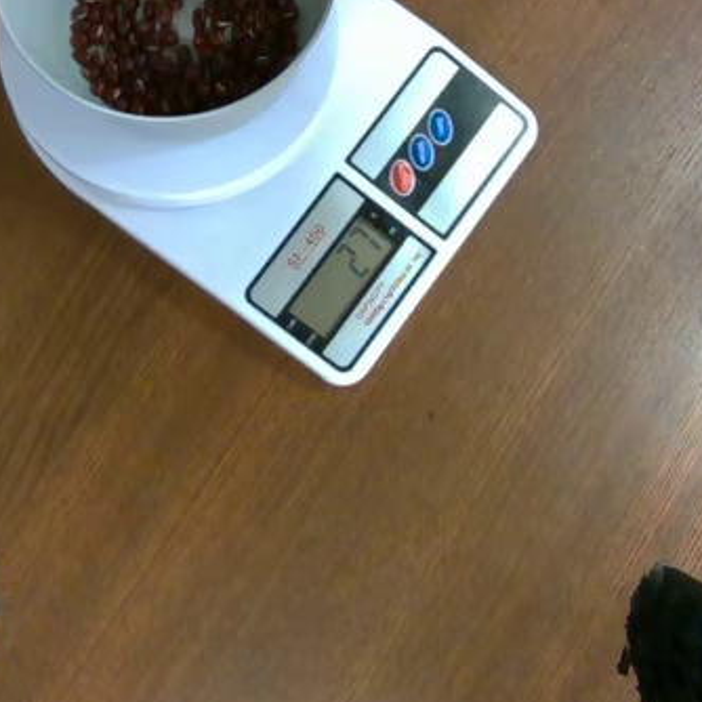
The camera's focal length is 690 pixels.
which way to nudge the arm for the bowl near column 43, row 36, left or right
Left
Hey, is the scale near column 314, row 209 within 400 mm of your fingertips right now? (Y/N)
Y
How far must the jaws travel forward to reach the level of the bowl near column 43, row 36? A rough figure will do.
21 cm
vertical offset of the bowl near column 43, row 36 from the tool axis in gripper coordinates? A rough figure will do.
Up: 7 cm
